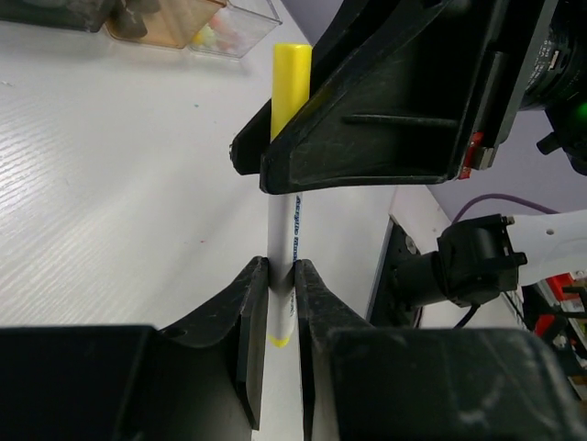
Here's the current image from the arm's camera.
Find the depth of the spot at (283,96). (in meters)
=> I'd say 0.113 meters.
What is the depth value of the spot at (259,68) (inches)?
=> Maybe 16.7 inches.
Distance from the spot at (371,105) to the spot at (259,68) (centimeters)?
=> Straight line: 34.3 centimeters.
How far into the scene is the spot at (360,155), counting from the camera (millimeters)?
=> Roughly 129 millimeters from the viewpoint.
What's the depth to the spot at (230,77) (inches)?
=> It's 14.9 inches away.
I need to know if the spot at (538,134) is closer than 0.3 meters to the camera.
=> No.
